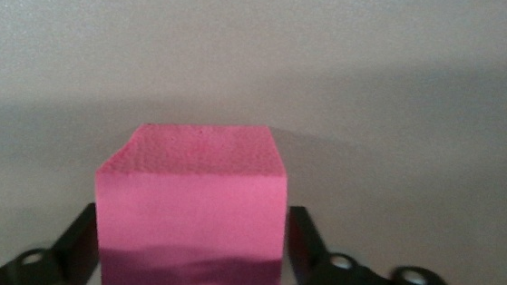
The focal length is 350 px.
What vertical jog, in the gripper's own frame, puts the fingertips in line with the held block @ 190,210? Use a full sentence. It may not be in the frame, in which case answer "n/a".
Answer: In the gripper's frame, the held block @ 190,210 sits relative to its pointing line, up or down, at 3.1 cm up.
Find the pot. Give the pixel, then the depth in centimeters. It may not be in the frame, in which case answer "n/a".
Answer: n/a
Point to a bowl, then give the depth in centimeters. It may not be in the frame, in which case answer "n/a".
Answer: n/a
